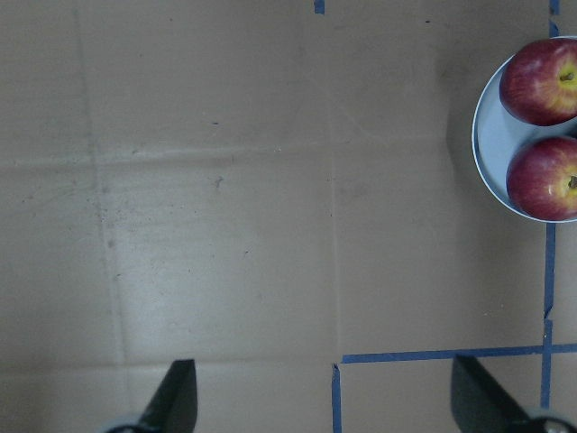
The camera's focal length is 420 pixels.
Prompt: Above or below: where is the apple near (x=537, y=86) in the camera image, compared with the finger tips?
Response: above

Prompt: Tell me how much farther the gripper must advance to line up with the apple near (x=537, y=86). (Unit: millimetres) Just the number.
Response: 222

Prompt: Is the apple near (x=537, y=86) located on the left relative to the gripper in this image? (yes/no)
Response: no

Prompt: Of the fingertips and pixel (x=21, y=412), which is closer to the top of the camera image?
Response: the fingertips

